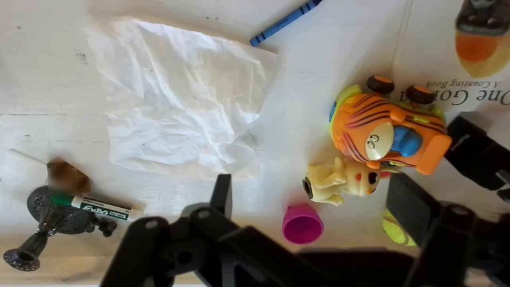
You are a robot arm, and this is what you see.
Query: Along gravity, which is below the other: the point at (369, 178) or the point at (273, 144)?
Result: The point at (273, 144)
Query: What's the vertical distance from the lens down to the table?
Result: 0.320 meters
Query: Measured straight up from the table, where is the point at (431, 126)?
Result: 0.061 meters
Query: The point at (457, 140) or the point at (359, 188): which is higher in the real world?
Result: The point at (359, 188)
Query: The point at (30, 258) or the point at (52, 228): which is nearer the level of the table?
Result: The point at (52, 228)
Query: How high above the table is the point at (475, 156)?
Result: 0.038 meters
